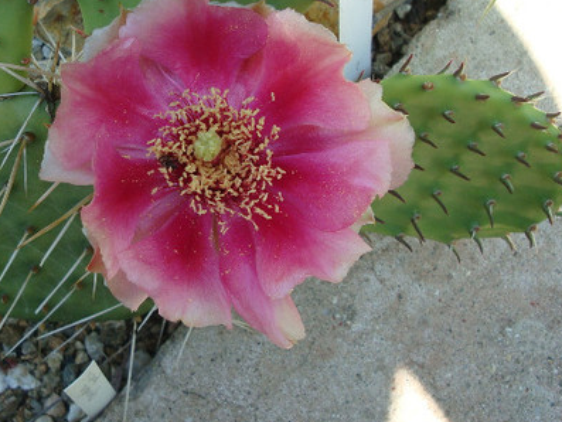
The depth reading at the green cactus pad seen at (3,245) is 31.6 cm.
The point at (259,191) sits 26.7 cm from the camera.
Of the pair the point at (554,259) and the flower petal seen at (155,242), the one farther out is the point at (554,259).
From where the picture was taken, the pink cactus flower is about 26.4 cm away.
